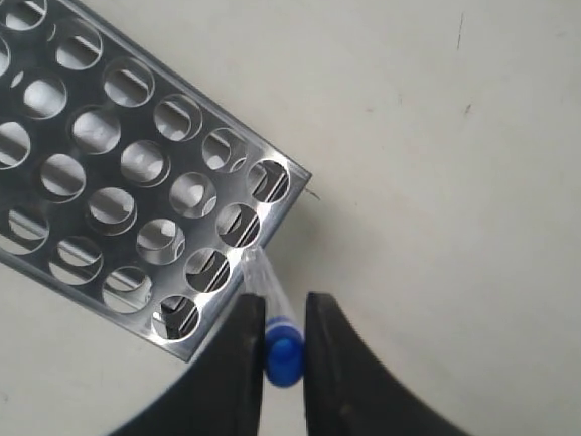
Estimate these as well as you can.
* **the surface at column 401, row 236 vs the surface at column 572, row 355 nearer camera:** the surface at column 401, row 236
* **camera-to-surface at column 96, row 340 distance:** 31 cm
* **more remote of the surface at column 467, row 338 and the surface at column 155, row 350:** the surface at column 467, row 338
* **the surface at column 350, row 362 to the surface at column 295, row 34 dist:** 28 cm
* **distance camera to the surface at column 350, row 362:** 9 cm
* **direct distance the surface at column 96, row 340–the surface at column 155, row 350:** 4 cm
